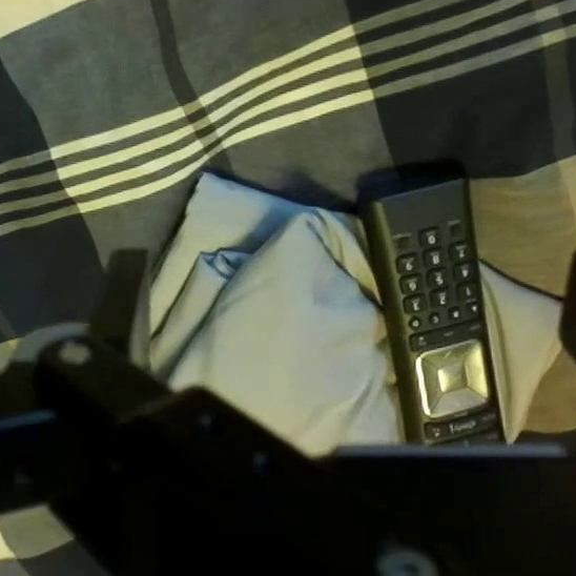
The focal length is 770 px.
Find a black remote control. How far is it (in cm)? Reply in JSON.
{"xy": [414, 204], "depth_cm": 35.6}
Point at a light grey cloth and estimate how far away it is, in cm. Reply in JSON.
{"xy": [265, 301], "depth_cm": 35.1}
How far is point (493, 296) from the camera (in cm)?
38.3
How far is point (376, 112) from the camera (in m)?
0.355
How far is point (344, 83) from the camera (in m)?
0.351
